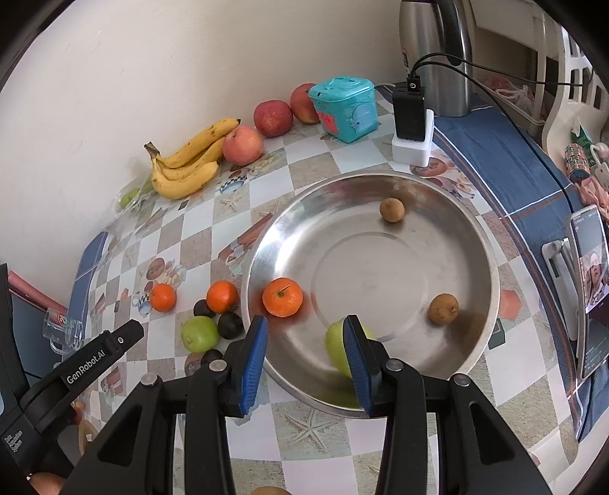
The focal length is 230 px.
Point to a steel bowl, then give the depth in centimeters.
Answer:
(380, 266), 21.9 centimeters

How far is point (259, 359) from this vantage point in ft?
0.297

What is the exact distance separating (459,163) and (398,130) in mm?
94

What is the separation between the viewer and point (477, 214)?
201 mm

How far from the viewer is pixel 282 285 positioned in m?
0.211

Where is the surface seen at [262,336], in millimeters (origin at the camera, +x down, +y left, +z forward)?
(34, 19, 102)

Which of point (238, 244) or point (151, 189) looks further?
point (151, 189)

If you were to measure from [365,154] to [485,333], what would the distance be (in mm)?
267

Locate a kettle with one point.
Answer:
[434,49]

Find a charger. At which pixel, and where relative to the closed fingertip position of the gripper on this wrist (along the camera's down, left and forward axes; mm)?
[409, 110], offset (-207, -118, 74)

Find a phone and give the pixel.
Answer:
(590, 289)

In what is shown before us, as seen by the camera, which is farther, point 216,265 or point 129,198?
point 129,198

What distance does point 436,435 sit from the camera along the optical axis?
0.423ft

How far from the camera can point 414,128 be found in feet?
0.731

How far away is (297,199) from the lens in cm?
24.8

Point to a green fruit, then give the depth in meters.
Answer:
[337, 348], 0.169 meters

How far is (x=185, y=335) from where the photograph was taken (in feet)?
0.663

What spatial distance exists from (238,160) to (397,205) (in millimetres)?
269

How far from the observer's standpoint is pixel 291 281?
0.708ft

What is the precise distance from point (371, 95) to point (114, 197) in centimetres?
67.4

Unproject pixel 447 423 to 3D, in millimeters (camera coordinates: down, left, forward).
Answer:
(53, -47, 51)

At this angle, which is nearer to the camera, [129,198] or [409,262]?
[409,262]
